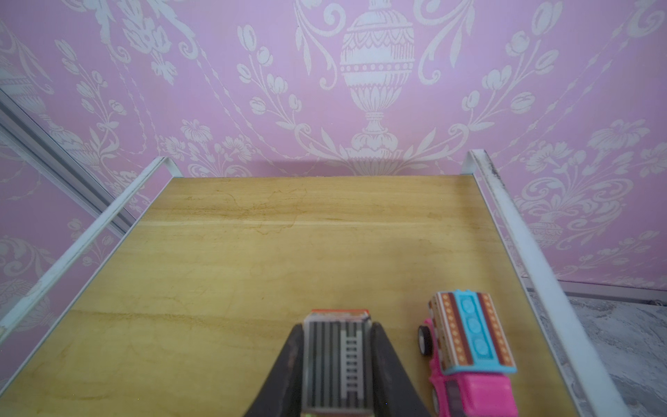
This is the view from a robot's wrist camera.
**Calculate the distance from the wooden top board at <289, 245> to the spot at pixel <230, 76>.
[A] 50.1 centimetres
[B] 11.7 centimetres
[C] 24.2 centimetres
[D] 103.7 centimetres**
C

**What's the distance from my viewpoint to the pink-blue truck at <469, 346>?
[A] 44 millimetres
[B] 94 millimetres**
B

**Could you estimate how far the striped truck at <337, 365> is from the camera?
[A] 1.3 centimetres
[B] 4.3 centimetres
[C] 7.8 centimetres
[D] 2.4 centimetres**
C

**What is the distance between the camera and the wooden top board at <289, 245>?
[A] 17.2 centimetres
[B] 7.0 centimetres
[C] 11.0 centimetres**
A

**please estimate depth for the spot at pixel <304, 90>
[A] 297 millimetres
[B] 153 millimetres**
A

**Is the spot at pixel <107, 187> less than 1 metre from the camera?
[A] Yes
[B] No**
A

